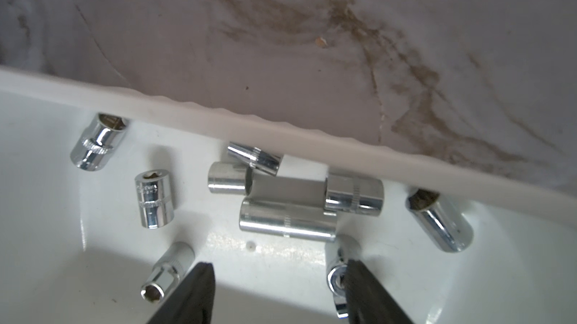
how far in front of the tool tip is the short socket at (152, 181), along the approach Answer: 0.041 meters
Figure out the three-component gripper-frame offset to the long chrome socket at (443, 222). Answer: right 0.070 meters; up 0.009 meters; forward 0.017 meters
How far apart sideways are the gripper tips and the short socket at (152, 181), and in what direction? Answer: left 0.068 meters
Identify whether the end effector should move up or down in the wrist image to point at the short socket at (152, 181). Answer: up
